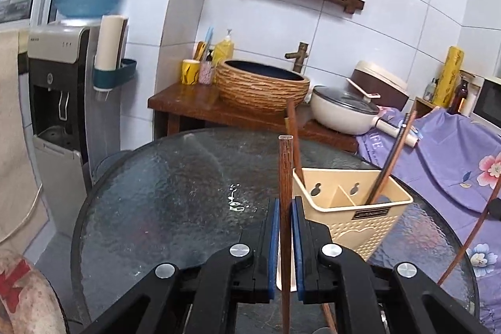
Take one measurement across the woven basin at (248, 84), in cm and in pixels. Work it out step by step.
Physical size ≈ 35.4 cm
Edge pixels: (215, 78), (305, 95)
Apparent size = √((305 − 215)² + (95 − 78)²) = 92 px
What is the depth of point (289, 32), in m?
1.139
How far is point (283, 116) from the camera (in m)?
0.922
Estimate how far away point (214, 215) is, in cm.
37.9
